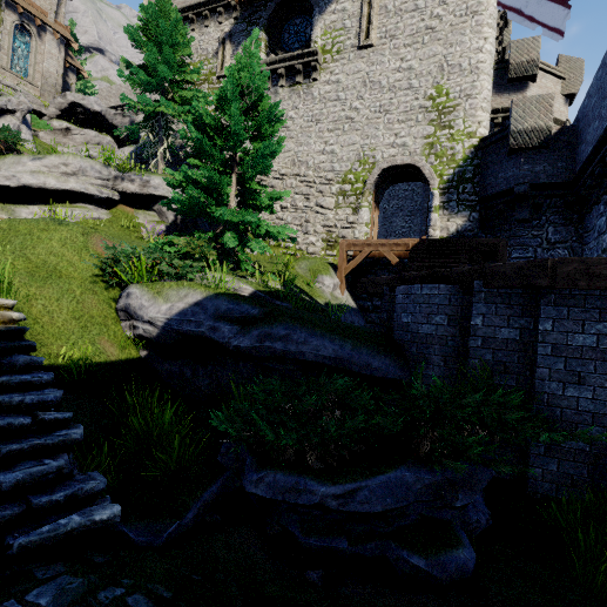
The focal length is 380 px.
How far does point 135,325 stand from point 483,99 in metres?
16.5

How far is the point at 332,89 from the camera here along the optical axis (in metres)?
18.8

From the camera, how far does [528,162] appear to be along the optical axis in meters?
13.7

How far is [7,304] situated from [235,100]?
8195 millimetres

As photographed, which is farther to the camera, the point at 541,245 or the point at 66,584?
the point at 541,245

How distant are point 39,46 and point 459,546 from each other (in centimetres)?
4154

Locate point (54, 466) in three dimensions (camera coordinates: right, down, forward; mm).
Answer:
(-2540, 1676, 3953)

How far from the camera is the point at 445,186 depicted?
16192 millimetres

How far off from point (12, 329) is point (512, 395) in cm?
665

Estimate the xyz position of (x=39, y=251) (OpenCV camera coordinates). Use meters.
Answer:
(-5.96, -1.16, 8.85)

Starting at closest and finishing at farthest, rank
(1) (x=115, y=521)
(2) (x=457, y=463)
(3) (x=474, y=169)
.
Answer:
(1) (x=115, y=521) < (2) (x=457, y=463) < (3) (x=474, y=169)

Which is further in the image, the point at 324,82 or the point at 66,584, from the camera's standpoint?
the point at 324,82

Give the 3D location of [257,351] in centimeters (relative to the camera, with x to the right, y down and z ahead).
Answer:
(-84, 90, 705)

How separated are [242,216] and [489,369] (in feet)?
24.7

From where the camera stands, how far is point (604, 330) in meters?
5.18

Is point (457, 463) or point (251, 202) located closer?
point (457, 463)

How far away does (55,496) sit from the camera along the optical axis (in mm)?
3717

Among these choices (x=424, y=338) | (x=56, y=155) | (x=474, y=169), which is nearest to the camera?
(x=424, y=338)

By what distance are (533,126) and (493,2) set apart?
23.2 feet

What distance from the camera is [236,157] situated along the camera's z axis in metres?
11.7

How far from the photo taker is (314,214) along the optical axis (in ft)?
60.3

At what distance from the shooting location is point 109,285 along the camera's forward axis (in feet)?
29.3

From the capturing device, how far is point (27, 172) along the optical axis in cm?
1263
